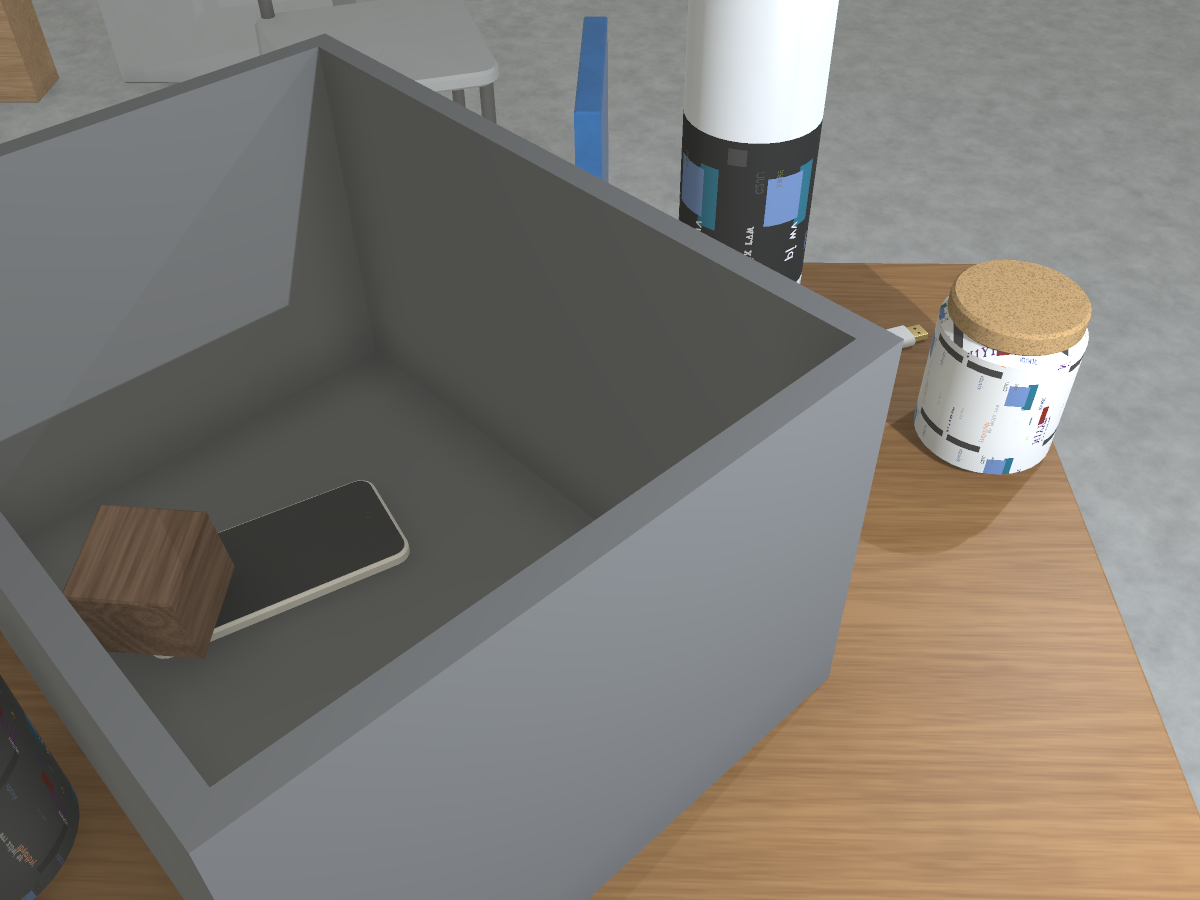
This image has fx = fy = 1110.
Need to know if the spot at pixel column 528, row 107 is further from the camera than the spot at pixel column 79, row 237. True or false? True
I'd like to know which is nearer the camera: the phone at column 306, row 553 or the spot at pixel column 939, row 146. phone at column 306, row 553
what depth is the jar at column 1001, row 366 at
(in centimeters) Number only. 62.0
closer to camera: the spot at pixel column 794, row 668 or the spot at pixel column 1182, row 434? spot at pixel column 794, row 668
As seen in the photo, which lies farther from the camera: the spot at pixel column 1165, row 298 or the cube at column 151, row 580? spot at pixel column 1165, row 298
